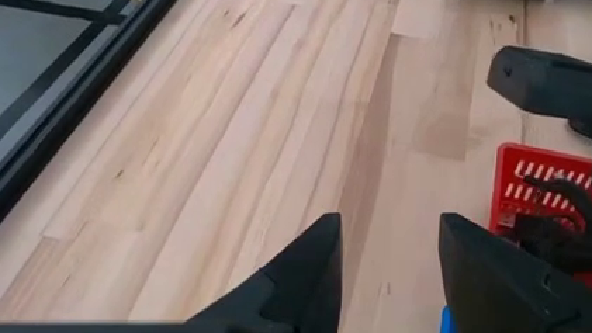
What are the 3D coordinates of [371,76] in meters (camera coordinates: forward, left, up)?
(0.439, -0.075, 0.088)

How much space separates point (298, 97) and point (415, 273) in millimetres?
198

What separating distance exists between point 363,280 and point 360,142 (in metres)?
0.125

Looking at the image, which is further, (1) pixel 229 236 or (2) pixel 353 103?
(2) pixel 353 103

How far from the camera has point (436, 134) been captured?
1.279ft

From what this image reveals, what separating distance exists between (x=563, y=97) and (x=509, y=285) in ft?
0.453

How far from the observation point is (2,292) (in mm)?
343

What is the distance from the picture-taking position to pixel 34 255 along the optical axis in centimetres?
35.8

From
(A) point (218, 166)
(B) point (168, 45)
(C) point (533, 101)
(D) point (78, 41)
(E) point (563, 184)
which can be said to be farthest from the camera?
(D) point (78, 41)

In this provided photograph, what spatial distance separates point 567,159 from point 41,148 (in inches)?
16.15

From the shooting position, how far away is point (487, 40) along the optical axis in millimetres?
458

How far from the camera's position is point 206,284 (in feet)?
1.087

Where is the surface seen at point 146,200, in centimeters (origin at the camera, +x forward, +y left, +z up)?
(37.8, 11.6, -2.6)

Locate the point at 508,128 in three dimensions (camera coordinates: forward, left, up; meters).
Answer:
(0.386, -0.189, 0.034)

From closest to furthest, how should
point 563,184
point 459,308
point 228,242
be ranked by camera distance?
point 459,308 → point 563,184 → point 228,242

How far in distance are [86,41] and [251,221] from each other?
1815mm

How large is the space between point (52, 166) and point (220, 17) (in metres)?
0.230

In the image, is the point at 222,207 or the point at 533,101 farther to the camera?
the point at 222,207

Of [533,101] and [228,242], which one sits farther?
[228,242]

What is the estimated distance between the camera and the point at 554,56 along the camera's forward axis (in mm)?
182

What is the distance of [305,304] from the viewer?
0.065 meters

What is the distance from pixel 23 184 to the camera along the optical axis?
39.2 centimetres

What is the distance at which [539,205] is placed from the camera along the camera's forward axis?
0.322 meters
